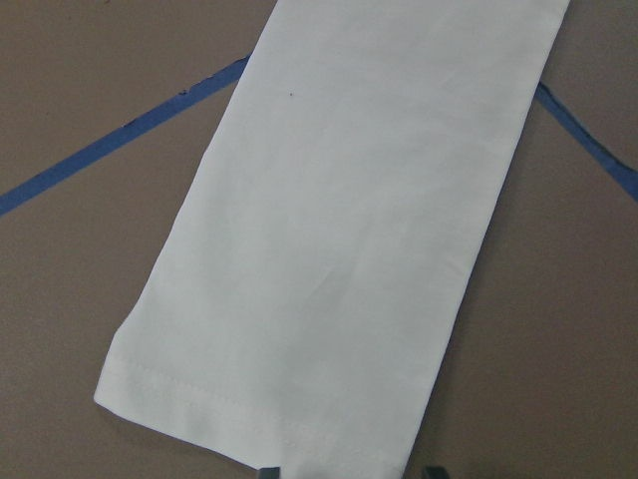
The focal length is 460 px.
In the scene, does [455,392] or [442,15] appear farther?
[442,15]

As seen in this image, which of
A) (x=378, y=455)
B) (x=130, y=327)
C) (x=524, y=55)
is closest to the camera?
(x=378, y=455)

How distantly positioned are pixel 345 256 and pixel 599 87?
136mm

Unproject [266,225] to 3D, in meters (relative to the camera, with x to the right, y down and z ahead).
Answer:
(-0.022, -0.007, 0.196)

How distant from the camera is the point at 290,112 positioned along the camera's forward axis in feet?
0.700

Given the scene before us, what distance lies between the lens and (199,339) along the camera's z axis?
183 mm

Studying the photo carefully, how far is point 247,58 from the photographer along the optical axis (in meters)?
0.226

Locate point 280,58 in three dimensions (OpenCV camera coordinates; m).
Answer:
(-0.019, -0.088, 0.223)

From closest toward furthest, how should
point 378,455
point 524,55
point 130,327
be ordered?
1. point 378,455
2. point 130,327
3. point 524,55

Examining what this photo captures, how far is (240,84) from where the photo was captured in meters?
0.221

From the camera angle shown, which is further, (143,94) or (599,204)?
(143,94)

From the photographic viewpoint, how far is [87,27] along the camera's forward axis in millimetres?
240

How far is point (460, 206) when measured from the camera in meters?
0.190

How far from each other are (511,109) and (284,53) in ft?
0.355

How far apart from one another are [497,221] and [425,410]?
0.080 meters

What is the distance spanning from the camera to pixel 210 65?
0.742ft

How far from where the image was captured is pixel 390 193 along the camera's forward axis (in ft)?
0.639

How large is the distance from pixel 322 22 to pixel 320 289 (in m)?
0.134

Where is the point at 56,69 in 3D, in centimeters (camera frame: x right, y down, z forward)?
(-13.3, -8.7, 23.3)

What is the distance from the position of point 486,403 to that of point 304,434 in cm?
6.7

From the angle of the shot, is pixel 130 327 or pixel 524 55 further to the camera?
pixel 524 55

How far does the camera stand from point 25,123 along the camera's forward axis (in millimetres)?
224

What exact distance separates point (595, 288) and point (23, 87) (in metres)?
0.277
